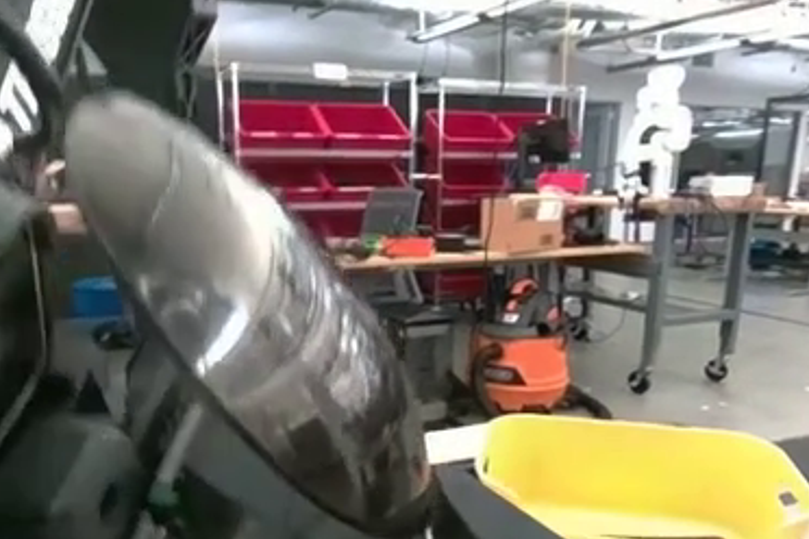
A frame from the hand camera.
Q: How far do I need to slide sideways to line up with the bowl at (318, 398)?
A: Left 1.4 centimeters
